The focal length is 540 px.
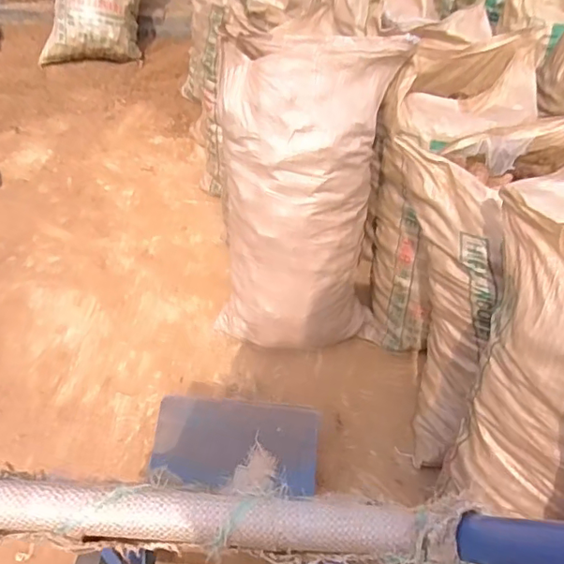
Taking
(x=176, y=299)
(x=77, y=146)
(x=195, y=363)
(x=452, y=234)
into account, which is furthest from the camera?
(x=77, y=146)

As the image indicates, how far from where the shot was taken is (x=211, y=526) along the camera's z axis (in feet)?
1.259

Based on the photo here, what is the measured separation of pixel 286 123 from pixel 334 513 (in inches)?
42.25

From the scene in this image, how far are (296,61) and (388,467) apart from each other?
1.101 metres

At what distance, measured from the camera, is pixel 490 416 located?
1.028 meters

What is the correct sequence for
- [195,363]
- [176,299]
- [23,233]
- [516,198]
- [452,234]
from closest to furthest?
[516,198]
[452,234]
[195,363]
[176,299]
[23,233]

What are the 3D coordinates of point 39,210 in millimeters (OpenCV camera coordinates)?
(-949, -281, 2133)

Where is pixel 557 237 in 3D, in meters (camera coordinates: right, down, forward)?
(0.450, -0.073, 0.887)

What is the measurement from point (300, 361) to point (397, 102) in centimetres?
81.5

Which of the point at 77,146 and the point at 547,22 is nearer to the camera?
the point at 547,22

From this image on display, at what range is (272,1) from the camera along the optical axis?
1.746 metres

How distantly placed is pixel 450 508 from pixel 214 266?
63.64 inches

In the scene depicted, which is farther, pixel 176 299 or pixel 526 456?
pixel 176 299

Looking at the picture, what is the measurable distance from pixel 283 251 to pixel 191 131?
1404 millimetres

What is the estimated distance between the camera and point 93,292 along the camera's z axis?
6.099 feet

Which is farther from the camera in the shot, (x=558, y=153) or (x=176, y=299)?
(x=176, y=299)

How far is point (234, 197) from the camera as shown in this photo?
1446 mm

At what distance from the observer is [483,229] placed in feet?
3.699

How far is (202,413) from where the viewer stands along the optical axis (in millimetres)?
1396

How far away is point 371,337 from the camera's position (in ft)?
5.885

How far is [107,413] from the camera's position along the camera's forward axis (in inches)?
61.26

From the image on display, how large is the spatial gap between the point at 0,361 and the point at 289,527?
5.064 ft

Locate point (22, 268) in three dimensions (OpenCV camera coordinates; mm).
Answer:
(-913, -48, 1918)
